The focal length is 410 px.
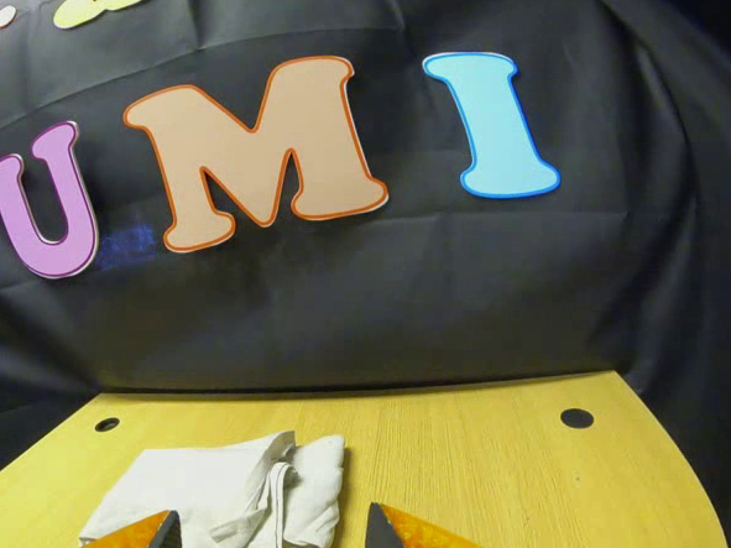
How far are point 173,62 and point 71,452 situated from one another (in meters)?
0.794

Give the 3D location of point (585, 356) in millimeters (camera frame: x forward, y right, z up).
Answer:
(638, 413, -141)

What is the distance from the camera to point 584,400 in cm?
58.7

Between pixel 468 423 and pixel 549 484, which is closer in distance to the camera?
pixel 549 484

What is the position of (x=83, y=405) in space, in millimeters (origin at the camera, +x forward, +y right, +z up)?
(677, -624, -315)

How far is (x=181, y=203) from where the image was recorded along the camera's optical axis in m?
0.561

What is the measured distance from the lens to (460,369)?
2.090 feet

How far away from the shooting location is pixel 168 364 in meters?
0.656

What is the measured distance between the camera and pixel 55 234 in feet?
1.781

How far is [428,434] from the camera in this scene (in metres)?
0.551

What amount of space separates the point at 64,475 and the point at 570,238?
931mm

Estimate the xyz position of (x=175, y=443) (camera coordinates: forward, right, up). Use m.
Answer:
(0.542, -0.307, -0.313)

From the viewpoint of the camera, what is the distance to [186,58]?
0.505 m

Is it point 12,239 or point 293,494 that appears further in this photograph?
point 12,239

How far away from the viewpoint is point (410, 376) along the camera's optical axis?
2.148 ft

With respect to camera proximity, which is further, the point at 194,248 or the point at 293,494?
the point at 194,248

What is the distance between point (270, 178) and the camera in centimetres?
56.3

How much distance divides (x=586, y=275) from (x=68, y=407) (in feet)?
3.616

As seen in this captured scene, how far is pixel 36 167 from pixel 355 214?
1.845 feet

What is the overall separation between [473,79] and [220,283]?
55.8 cm

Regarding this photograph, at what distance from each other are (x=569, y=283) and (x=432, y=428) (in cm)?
34.1
